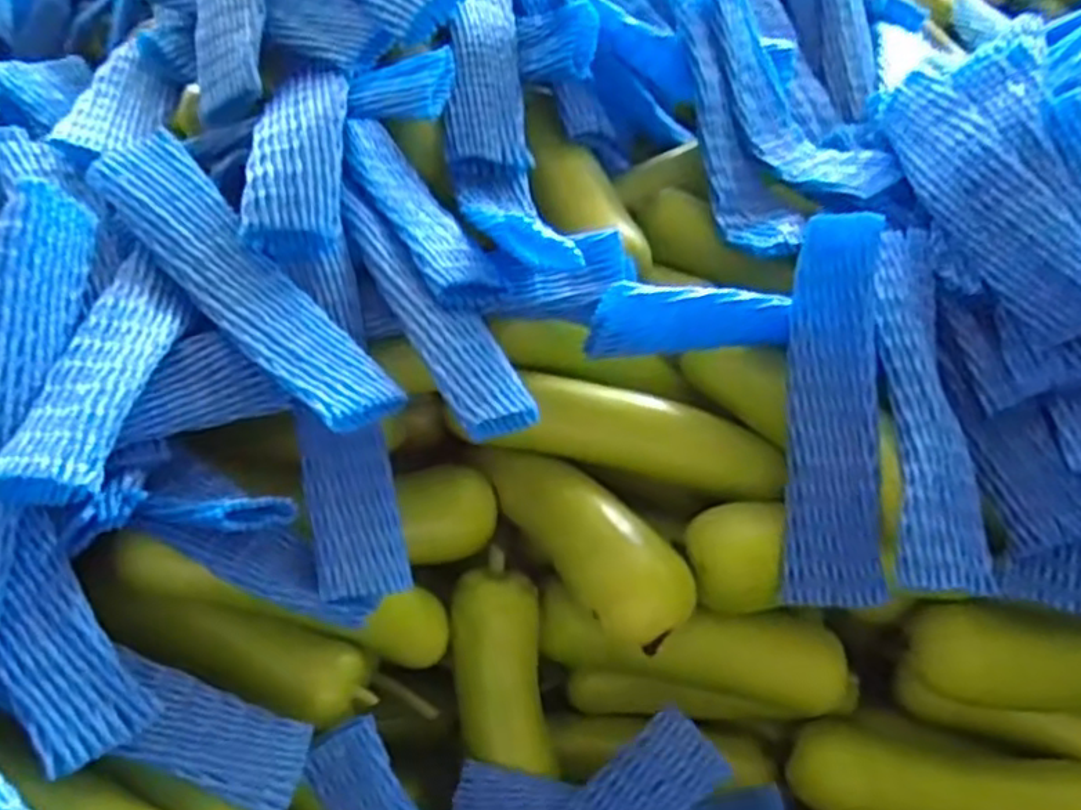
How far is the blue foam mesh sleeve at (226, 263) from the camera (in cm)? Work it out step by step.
Edge pixels: (119, 147), (368, 424)
Real size ≈ 21.6 cm
Apparent size = √((368 - 119)² + (424 - 147)²) = 372 px
Focal length ≈ 820 px
Distance from the camera = focal length × real size / apparent size = 820 × 21.6 / 372 = 47.6 cm
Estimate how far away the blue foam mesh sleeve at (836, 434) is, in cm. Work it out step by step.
Edge pixels: (838, 213), (836, 609)
Real size ≈ 24.5 cm
Apparent size = √((838 - 836)² + (609 - 213)²) = 396 px
Distance from the camera = focal length × real size / apparent size = 820 × 24.5 / 396 = 50.7 cm
